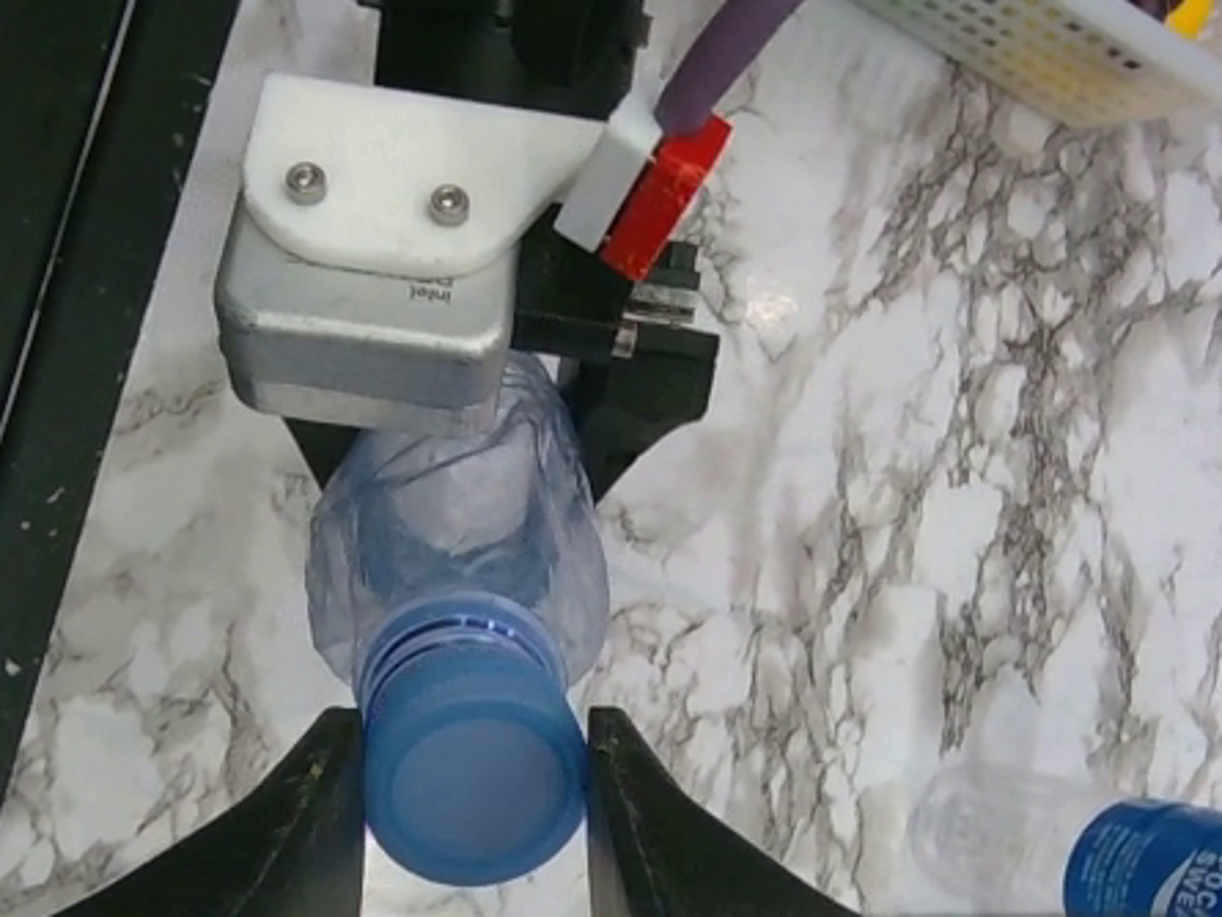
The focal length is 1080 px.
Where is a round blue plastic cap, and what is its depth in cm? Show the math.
Pixel: (476, 753)
Edge pixels: (476, 646), (476, 885)
Size in pixels = 885 - 646 = 239 px
True size ~ 3.2 cm
Depth = focal length * true size / size in pixels = 1080 * 3.2 / 239 = 14.5 cm
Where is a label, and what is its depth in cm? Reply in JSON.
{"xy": [1154, 860], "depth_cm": 35.5}
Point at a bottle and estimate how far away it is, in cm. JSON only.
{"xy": [457, 572], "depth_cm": 18.1}
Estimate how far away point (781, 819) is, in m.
0.465
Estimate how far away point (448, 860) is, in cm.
14.2
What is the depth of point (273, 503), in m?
0.411
